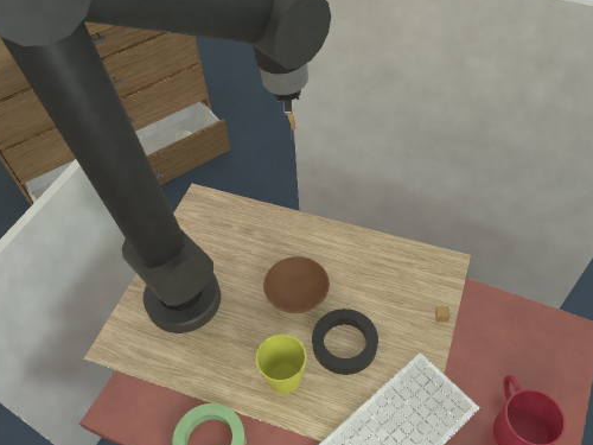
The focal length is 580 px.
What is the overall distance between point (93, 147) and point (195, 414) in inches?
18.53

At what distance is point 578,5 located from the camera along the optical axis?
0.94 meters

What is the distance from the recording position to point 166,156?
199.2 centimetres

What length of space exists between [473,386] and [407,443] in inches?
6.25

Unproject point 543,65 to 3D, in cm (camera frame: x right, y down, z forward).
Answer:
(45.0, -28.4, 104.6)

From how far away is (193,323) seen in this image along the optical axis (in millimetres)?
1023

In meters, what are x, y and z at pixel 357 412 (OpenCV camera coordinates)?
(0.099, 0.307, 0.926)

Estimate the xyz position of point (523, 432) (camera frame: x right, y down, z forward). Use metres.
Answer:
(0.362, 0.334, 0.904)

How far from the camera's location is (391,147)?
4.492ft

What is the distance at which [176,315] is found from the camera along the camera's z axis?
40.44 inches

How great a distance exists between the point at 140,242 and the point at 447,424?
0.56m

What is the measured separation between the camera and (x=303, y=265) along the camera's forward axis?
1.10m

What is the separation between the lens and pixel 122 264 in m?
1.37

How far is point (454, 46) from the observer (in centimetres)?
109.8

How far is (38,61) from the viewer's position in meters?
0.58
